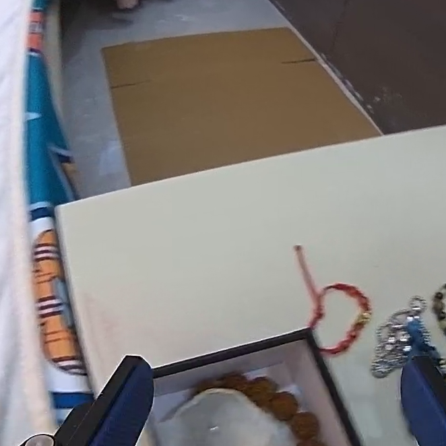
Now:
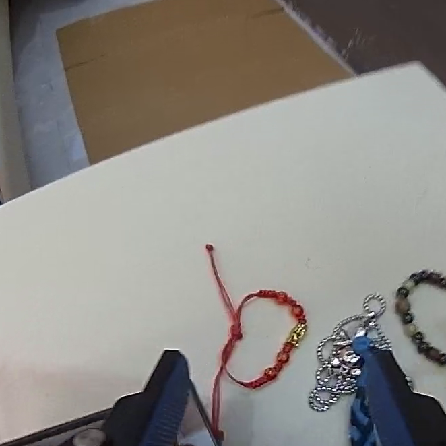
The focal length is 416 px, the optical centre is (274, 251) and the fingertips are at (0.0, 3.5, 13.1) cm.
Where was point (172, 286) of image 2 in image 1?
[267, 274]
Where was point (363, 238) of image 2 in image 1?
[410, 255]
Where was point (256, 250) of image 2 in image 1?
[334, 253]
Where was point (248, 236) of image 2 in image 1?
[323, 244]
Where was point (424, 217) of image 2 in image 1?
out of view
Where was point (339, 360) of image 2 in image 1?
[393, 339]
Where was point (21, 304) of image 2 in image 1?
[133, 274]
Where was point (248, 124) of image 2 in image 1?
[322, 160]
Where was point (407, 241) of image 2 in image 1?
[443, 260]
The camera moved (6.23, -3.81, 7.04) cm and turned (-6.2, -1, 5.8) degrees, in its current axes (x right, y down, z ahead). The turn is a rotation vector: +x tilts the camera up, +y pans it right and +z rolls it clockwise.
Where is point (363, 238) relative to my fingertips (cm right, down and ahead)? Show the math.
In image 1: (410, 255)
Lens distortion: too large to triangulate
Estimated depth ~ 27.4 cm
Right of the camera = (x - centre x) * depth / focal length = (363 - 274) * 27.4 / 416 = 5.9 cm
Down from the camera = (y - centre y) * depth / focal length = (238 - 251) * 27.4 / 416 = -0.9 cm
Offset = (right, down, depth) - fingertips = (5.9, -0.9, 27.4) - (0.0, 3.5, 13.1) = (5.9, -4.4, 14.3) cm
Between the fingers? no
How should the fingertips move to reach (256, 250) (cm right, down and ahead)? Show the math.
In image 1: (334, 253)
Lens distortion: small
With the camera's turn undone = (334, 253) rotated by (6.2, 1, -5.8) degrees = (339, 201)
Disparity in x = 339 - 256 = 83 px
Pixels from centre = 339 - 274 = 65 px
Depth = (focal length * move right - pixels from centre * move ahead) / disparity = (416 * 6.23 - 65 * 7.04) / 83 = (2591.68 - 457.6) / 83 = 2134.08 / 83 = 25.7 cm
Right of the camera = (x - centre x) * depth / focal length = (256 - 274) * 25.7 / 416 = -1.1 cm
Down from the camera = (y - centre y) * depth / focal length = (250 - 251) * 25.7 / 416 = -0.1 cm
Offset = (right, down, depth) - fingertips = (-1.1, -0.1, 25.7) - (0.0, 3.5, 13.1) = (-1.1, -3.6, 12.6) cm
Between the fingers? no
